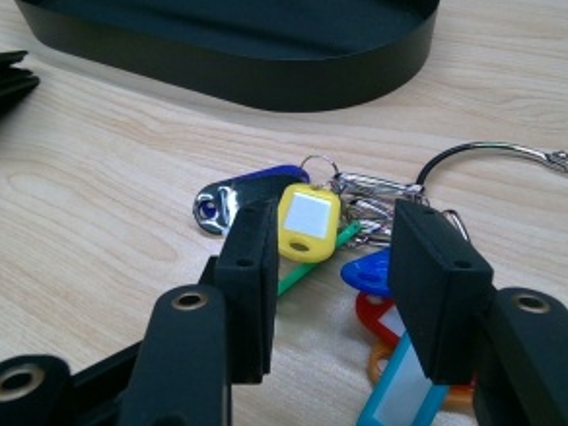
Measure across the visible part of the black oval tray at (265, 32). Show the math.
True size ≈ 22.6 cm
Edge pixels: (59, 48), (428, 48)
Size in the image = 428 - 59 = 369 px
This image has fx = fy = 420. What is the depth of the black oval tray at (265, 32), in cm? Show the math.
Depth = focal length · true size / size in the image = 420 · 22.6 / 369 = 25.7 cm
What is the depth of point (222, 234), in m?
0.171
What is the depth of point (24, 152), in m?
0.211
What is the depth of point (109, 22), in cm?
30.0
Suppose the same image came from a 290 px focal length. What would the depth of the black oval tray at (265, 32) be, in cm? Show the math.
Depth = focal length · true size / size in the image = 290 · 22.6 / 369 = 17.8 cm
